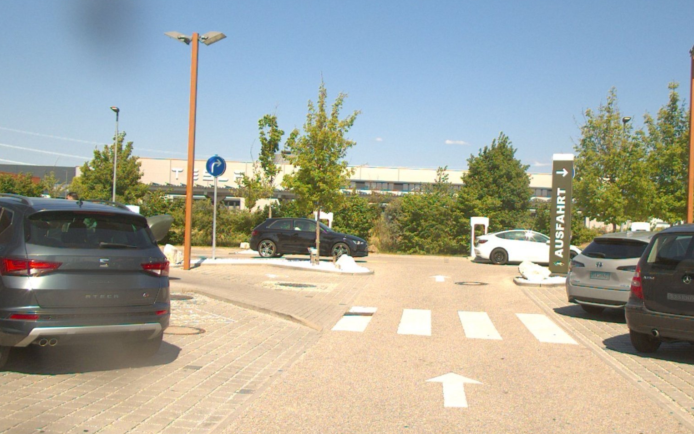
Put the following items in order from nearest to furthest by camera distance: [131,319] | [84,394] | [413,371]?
[84,394]
[131,319]
[413,371]

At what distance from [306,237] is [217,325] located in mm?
15200

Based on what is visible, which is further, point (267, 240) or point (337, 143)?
point (267, 240)

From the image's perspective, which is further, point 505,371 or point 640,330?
point 640,330

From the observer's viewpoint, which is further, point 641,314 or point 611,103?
point 611,103

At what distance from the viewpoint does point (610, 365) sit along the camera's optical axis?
8.07 meters

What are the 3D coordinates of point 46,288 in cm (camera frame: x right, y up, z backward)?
(-273, -62, -678)

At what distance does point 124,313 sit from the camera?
7050 millimetres

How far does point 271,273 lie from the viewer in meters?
19.3

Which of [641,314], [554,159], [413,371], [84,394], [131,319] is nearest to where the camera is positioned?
[84,394]

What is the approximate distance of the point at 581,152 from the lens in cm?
2032

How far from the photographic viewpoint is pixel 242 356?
850 cm

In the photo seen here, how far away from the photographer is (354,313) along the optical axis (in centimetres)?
1289

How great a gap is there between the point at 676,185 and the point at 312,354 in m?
14.6

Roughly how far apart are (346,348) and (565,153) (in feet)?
44.4

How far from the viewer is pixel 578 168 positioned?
21039 mm

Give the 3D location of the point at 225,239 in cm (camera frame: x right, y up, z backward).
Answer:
(-604, -106, -3666)

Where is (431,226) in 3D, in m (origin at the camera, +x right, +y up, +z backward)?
(4.05, -0.44, -34.97)

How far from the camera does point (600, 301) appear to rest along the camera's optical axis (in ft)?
38.9

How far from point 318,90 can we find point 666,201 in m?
10.2

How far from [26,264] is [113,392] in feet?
4.58

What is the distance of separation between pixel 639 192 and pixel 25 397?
17.2 m

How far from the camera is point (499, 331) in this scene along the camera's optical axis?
34.7ft
